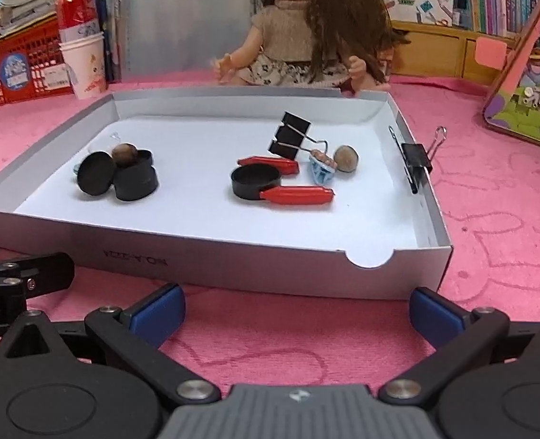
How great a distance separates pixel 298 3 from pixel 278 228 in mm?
316

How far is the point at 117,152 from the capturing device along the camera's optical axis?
260mm

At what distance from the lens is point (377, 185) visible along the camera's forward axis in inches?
9.41

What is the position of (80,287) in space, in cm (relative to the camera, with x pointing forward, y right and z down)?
(17.4, -10.5, 3.8)

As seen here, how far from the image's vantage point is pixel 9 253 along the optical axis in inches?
7.67

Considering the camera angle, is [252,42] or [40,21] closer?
[252,42]

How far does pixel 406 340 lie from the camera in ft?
0.473

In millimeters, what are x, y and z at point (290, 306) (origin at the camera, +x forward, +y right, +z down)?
(164, 9, 41)

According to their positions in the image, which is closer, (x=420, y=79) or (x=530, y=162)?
(x=530, y=162)

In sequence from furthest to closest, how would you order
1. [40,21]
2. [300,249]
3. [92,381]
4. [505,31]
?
[40,21], [505,31], [300,249], [92,381]

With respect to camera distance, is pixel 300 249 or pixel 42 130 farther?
pixel 42 130

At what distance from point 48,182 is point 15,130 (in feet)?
0.819

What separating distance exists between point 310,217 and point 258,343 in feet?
0.302

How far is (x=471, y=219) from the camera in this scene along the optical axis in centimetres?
20.9

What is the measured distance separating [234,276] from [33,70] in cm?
66.0

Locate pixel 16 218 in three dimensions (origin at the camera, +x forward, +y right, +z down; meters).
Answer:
(0.170, -0.149, 0.001)

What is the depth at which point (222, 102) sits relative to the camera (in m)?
0.347

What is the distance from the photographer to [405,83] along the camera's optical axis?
470 millimetres

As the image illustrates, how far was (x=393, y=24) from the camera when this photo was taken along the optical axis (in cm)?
44.0

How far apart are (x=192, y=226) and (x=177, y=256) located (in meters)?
0.055

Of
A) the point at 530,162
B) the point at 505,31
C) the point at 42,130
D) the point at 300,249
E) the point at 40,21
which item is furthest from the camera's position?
the point at 40,21

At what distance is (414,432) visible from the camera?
45 mm

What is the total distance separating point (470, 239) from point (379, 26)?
0.297 meters
